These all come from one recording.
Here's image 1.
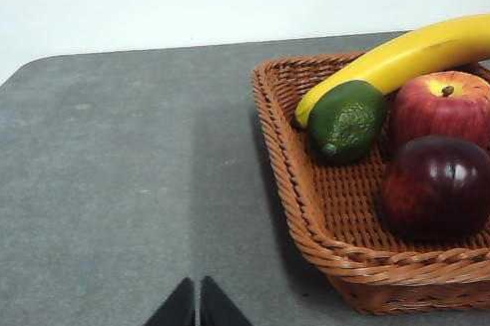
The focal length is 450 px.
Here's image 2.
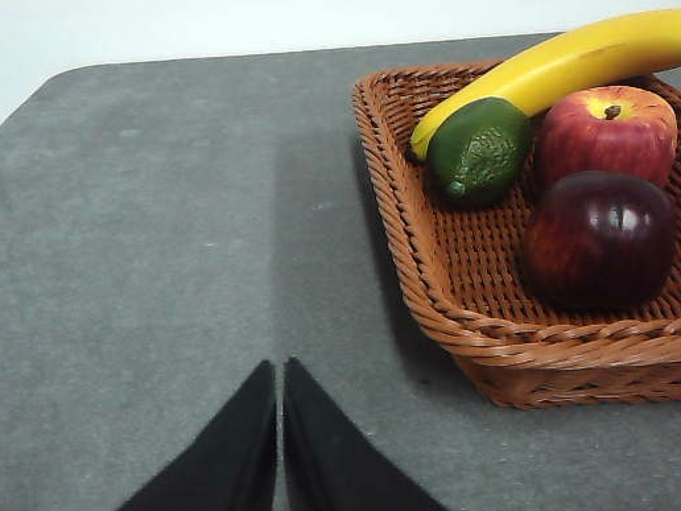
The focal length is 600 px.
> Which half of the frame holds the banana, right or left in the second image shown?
right
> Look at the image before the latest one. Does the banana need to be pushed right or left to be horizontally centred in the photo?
left
